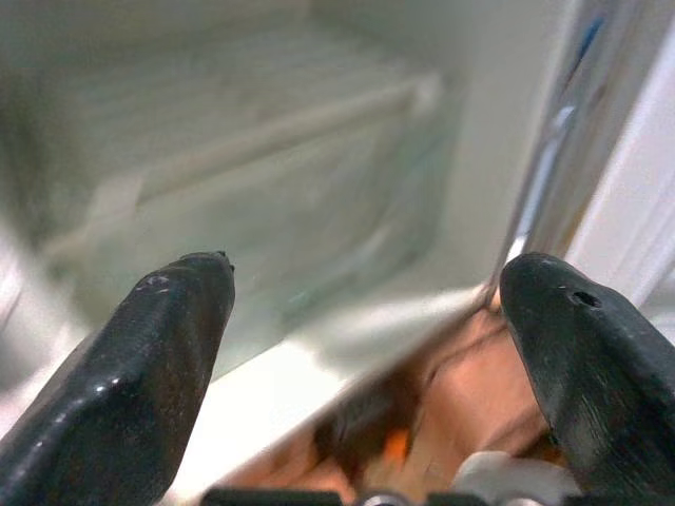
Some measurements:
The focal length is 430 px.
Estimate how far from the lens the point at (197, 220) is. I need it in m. 0.285 meters
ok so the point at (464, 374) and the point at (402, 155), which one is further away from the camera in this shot The point at (464, 374)
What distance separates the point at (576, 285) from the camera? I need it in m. 0.079 meters
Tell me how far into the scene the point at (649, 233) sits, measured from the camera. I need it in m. 0.346 meters
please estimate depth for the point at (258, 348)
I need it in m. 0.413 meters
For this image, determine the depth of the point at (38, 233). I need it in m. 0.246 meters
